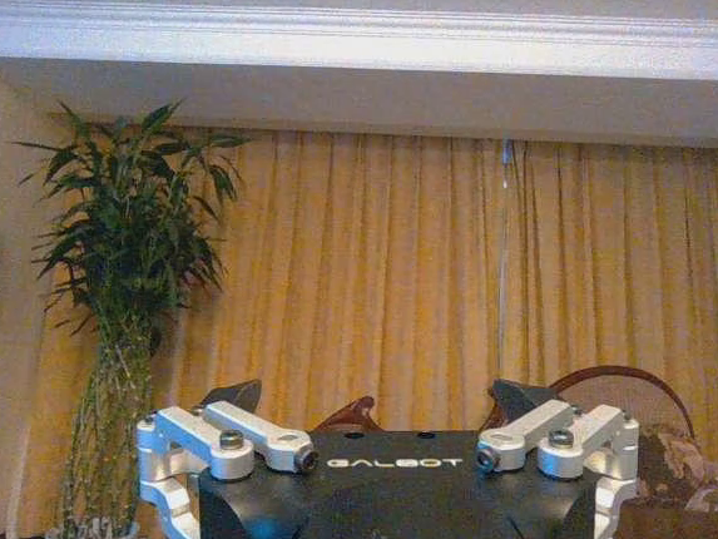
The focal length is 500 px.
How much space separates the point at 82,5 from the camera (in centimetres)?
214.8

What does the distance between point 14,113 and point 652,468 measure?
126.52 inches

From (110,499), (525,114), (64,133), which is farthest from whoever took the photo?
(64,133)

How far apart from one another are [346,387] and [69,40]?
209.4cm

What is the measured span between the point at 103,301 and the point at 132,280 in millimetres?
161

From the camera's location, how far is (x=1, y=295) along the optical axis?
238.5cm

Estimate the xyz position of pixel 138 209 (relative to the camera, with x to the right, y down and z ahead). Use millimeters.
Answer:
(-899, -243, 1993)

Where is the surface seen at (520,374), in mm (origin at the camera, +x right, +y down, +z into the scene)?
(840, 545, 2558)

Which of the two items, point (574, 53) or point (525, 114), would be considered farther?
point (525, 114)

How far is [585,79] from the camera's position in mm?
2112

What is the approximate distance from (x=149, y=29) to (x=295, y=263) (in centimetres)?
131.2

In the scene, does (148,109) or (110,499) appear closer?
(110,499)

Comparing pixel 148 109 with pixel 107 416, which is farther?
pixel 148 109

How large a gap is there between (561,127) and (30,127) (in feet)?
9.117

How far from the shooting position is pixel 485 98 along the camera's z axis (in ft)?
7.617

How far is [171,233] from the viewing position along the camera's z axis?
6.331ft

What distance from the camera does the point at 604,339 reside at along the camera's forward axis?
2.667 meters

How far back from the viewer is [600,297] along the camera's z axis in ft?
8.889

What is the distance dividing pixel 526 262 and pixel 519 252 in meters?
0.069

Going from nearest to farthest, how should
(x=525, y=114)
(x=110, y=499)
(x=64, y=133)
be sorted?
(x=110, y=499)
(x=525, y=114)
(x=64, y=133)

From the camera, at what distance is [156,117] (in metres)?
2.001

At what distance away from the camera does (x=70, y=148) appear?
7.159ft

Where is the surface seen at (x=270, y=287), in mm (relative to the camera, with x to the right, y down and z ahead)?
(-491, 101, 2717)
